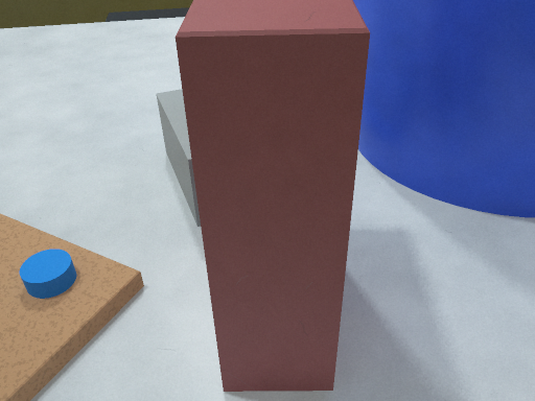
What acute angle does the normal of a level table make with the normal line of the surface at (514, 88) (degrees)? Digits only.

85

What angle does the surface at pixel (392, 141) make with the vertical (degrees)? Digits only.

9

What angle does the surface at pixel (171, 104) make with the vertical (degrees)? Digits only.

90

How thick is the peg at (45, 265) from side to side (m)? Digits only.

0.021

